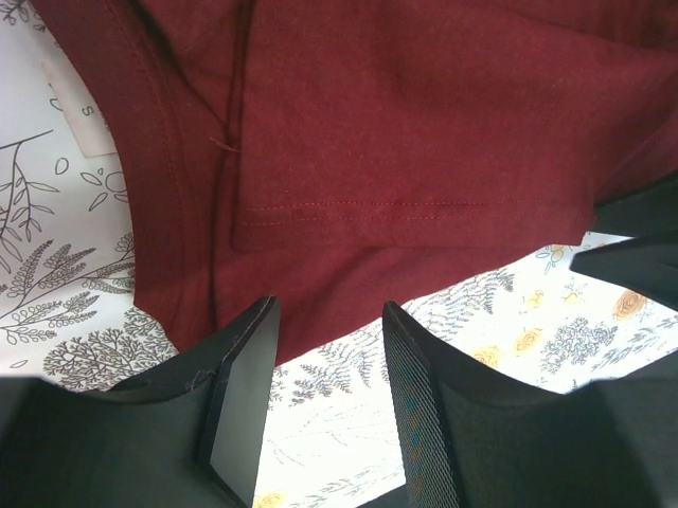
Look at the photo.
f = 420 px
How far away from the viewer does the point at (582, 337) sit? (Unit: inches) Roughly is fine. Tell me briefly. From the viewpoint of this photo, the point at (582, 337) is 13 inches away.
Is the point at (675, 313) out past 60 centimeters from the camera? Nope.
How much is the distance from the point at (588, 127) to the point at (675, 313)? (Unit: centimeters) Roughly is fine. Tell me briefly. The Euclidean distance from the point at (588, 127) to the point at (675, 313) measures 28 centimeters.
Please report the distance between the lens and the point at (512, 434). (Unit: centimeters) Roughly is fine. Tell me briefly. In camera coordinates, the point at (512, 434) has a depth of 5 centimeters.
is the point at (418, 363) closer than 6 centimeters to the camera Nope.
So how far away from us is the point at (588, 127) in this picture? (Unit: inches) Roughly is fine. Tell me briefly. The point at (588, 127) has a depth from the camera of 8 inches.
